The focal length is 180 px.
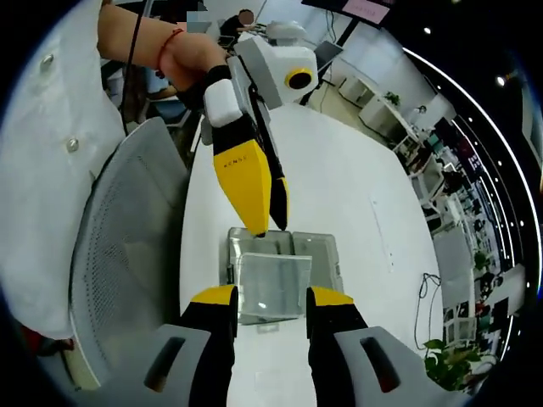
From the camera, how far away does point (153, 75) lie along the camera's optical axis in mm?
521

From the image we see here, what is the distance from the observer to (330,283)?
13.10 inches

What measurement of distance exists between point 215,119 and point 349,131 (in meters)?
0.896

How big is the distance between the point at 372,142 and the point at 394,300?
0.860m

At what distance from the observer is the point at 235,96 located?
8.5 cm

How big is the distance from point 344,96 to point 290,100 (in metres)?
4.767

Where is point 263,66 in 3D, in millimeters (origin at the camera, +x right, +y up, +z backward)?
(-7, 112, -111)

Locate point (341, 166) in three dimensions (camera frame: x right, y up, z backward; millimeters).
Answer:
(244, 144, -587)

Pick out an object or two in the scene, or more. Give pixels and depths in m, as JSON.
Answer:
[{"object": "box", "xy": [327, 255], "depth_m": 0.360}]

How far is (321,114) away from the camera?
75.5 centimetres

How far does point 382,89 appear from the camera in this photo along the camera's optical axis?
353.1 centimetres

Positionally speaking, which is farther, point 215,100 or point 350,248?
point 350,248

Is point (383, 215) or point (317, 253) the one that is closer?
point (317, 253)

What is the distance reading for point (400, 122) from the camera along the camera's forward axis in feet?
8.100

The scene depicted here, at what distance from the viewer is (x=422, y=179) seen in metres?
1.457

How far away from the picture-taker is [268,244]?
1.106ft

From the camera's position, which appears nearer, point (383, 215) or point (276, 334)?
point (276, 334)

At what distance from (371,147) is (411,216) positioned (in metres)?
0.417
